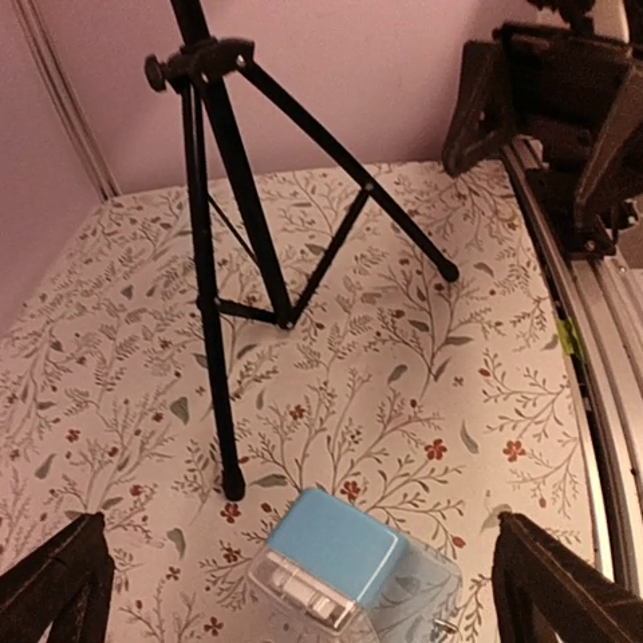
Question: What's the range from the camera to the stand leg seen at <192, 107>?
A) 4 cm
B) 7 cm
C) 27 cm
D) 14 cm
Answer: C

Question: Left or right: which way must the jaws travel to line up with the stand leg seen at <192, 107>?
A) right
B) left
Answer: B

Question: In the wrist camera, up or down from the end effector centerline, how far is the stand leg seen at <192, 107>?
A) 9 cm down
B) 9 cm up
Answer: B

